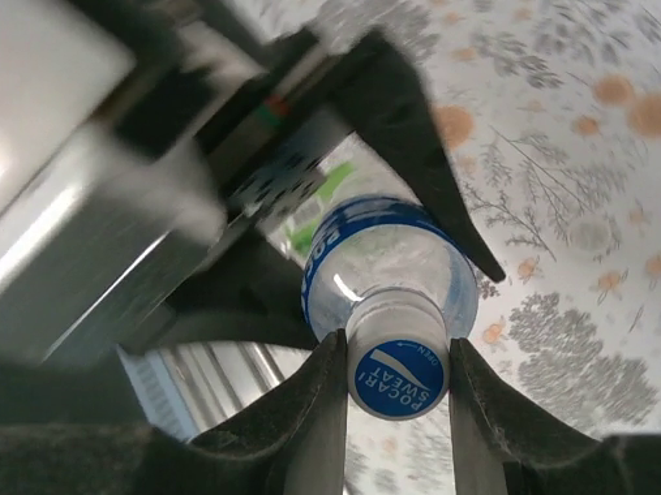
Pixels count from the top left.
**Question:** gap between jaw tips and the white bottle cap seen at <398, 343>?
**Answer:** Approximately 15 millimeters.

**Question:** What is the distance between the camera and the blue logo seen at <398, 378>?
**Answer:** Approximately 138 millimeters.

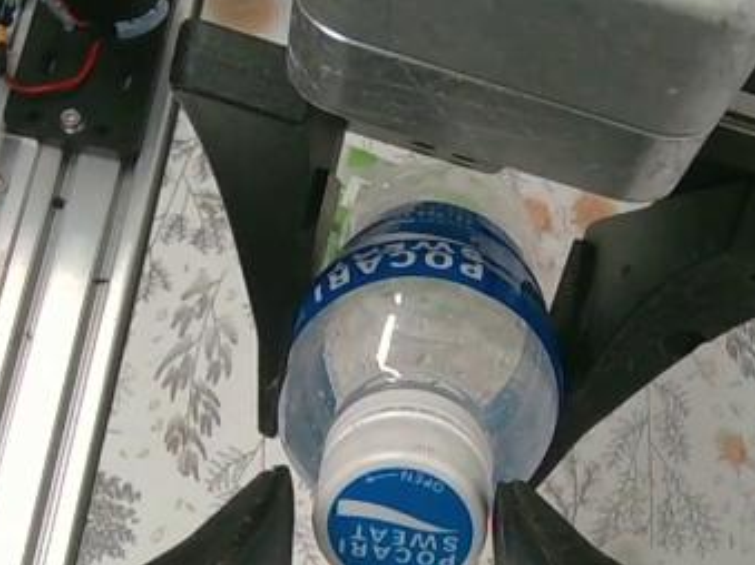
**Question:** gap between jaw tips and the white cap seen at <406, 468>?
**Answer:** Approximately 12 millimeters.

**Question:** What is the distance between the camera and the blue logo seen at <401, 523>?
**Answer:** Approximately 143 millimeters.

